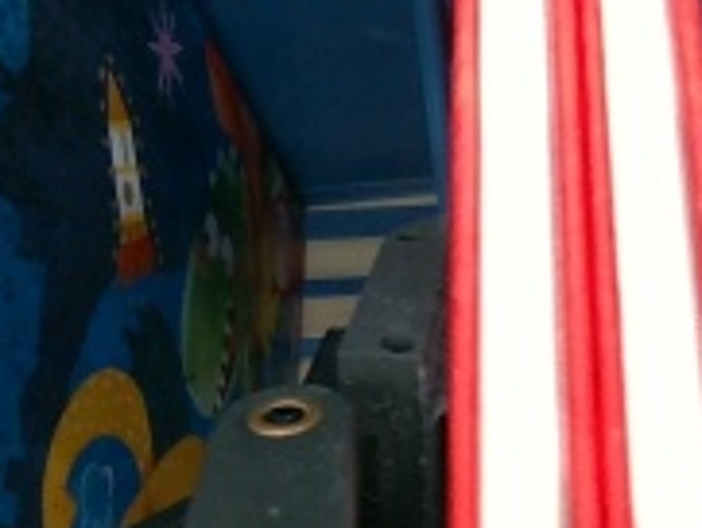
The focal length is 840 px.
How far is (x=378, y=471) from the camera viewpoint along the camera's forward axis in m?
0.079

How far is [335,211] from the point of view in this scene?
342 mm

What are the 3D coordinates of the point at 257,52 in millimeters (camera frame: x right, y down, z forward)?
(-25, -60, 247)

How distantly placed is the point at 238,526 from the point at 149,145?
13.7 centimetres

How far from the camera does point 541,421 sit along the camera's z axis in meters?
0.069

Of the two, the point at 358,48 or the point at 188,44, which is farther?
the point at 358,48

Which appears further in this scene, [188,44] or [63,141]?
[188,44]

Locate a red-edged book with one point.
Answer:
[591,246]

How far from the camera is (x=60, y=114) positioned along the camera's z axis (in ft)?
0.504

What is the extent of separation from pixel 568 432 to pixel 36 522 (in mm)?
102

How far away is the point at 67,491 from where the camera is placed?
152 millimetres

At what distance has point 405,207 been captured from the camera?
339mm

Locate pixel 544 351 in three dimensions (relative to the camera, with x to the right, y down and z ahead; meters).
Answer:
(0.017, 0.008, 0.071)

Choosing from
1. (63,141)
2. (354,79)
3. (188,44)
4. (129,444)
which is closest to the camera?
(63,141)

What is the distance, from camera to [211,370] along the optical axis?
0.224 metres

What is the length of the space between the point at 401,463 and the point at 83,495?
9.5cm

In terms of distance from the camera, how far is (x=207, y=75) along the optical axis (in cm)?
22.7

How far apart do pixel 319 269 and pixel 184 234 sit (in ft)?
0.429
